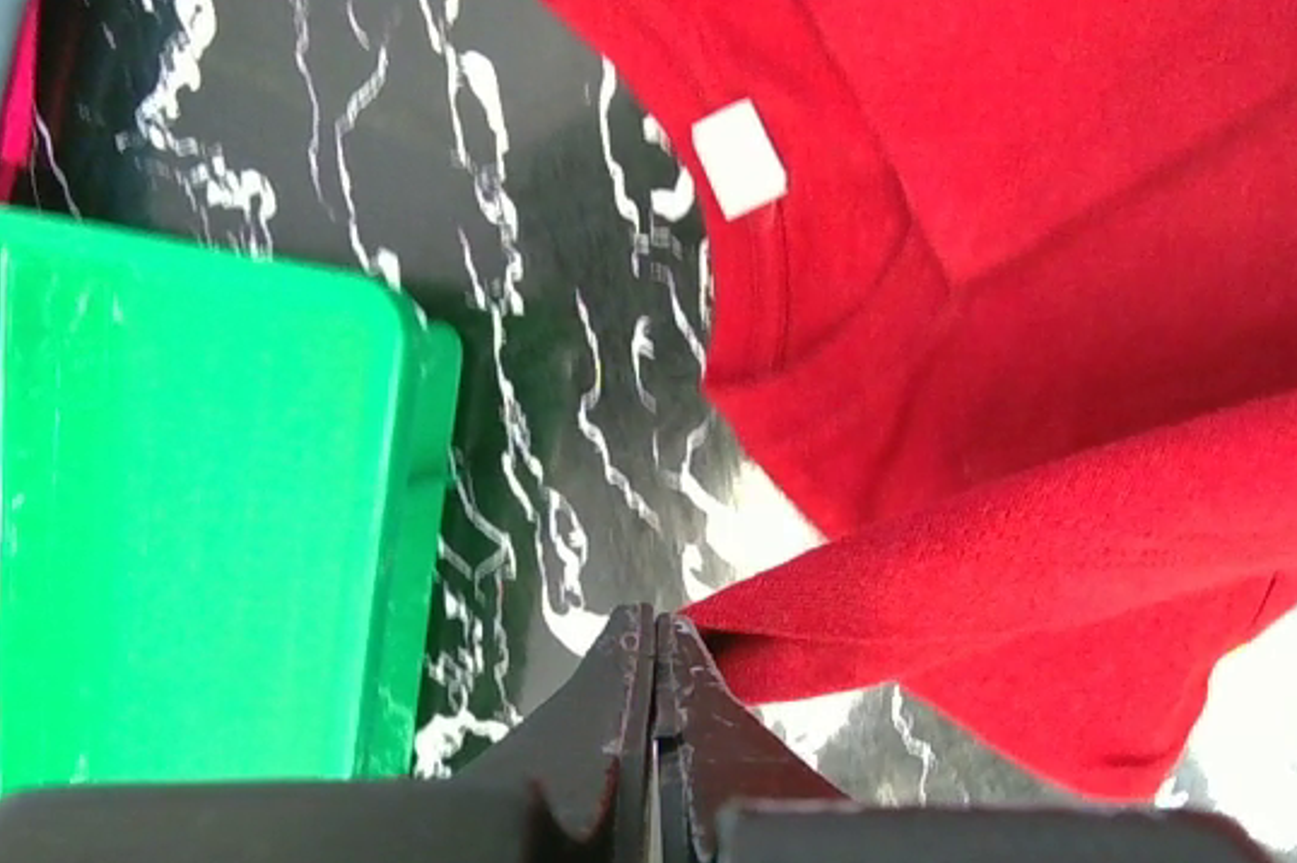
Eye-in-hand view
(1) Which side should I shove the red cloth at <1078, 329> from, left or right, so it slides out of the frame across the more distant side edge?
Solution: Right.
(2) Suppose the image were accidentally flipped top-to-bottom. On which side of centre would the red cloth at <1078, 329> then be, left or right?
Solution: Right.
